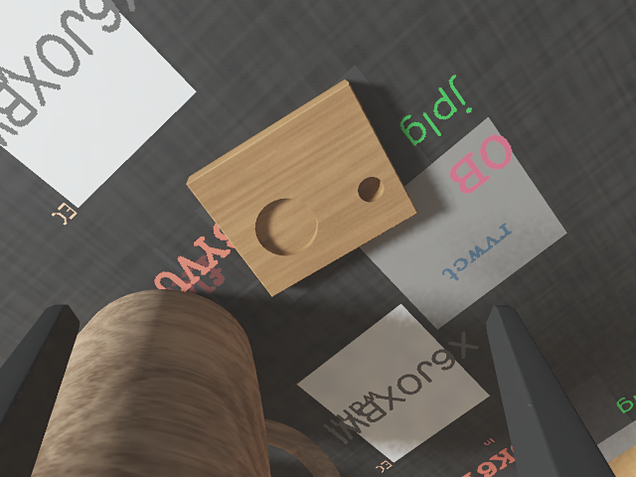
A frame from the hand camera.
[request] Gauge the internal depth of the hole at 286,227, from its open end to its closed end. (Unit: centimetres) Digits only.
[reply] 0.3
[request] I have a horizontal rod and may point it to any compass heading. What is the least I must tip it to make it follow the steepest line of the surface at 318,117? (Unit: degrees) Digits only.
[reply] 0
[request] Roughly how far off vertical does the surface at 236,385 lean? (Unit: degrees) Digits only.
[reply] 4
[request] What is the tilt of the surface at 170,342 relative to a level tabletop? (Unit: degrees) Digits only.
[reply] 85
